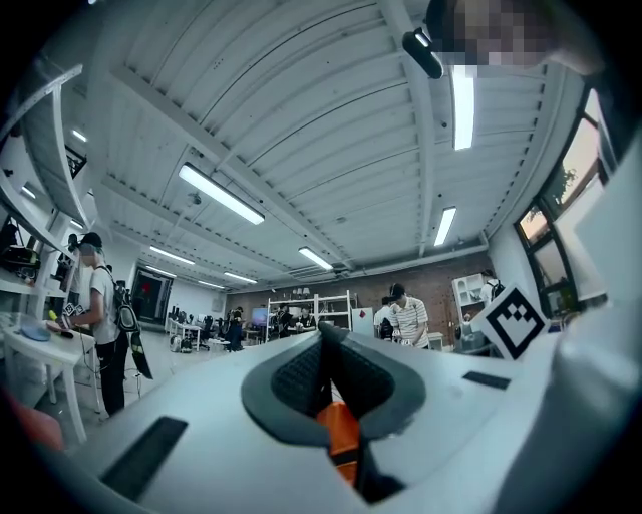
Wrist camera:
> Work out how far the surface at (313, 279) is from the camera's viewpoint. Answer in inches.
182.5 inches
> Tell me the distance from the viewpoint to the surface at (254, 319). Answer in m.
4.451 metres
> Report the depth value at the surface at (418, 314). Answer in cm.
158.9 centimetres
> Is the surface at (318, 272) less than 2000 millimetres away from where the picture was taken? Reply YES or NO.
NO
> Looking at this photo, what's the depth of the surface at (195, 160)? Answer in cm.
137.2 centimetres
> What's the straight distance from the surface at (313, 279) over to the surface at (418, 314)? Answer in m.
3.377 metres
